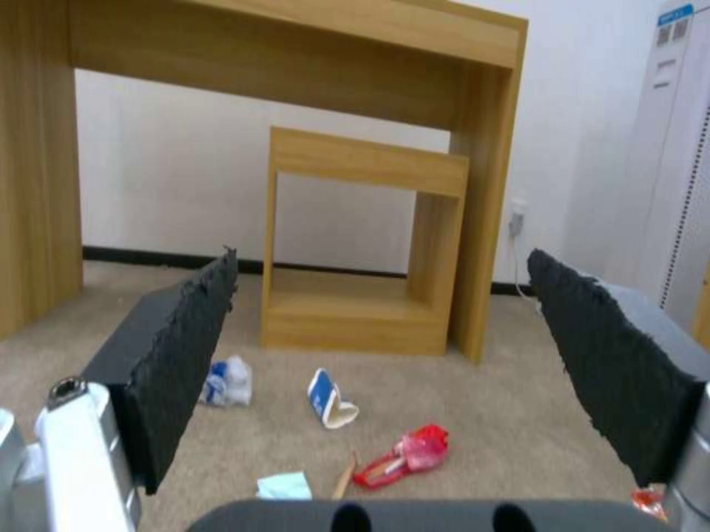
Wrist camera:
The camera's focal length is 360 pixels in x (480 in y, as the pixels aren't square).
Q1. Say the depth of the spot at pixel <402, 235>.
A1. The camera is 1.690 m from the spot at pixel <402, 235>.

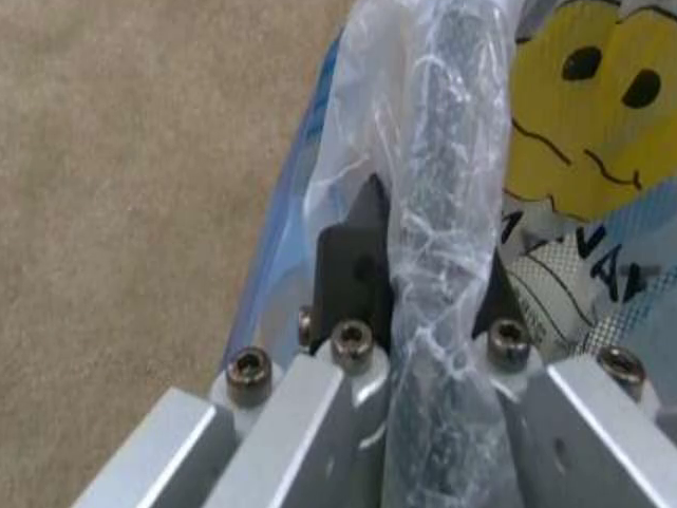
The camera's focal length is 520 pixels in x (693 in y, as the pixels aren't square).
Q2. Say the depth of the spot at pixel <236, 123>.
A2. The camera is 0.604 m from the spot at pixel <236, 123>.

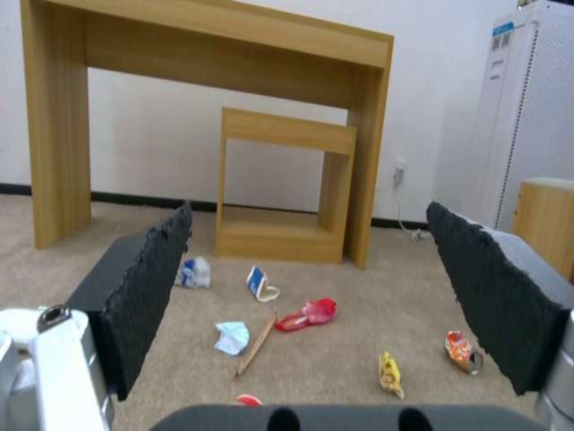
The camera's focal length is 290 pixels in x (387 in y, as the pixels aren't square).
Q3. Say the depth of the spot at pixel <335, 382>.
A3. The camera is 0.710 m from the spot at pixel <335, 382>.

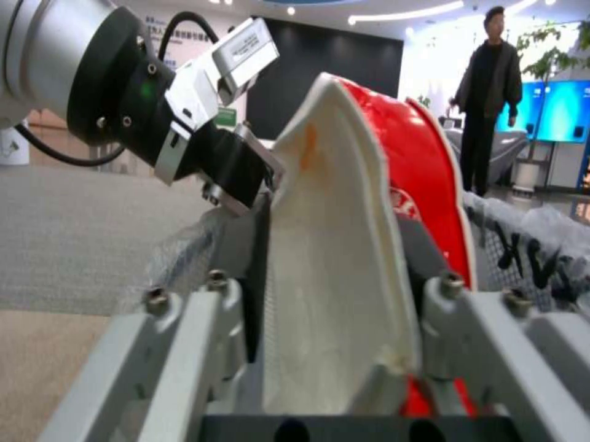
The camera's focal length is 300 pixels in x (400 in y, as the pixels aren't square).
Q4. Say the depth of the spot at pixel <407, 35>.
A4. The camera is 5.188 m from the spot at pixel <407, 35>.

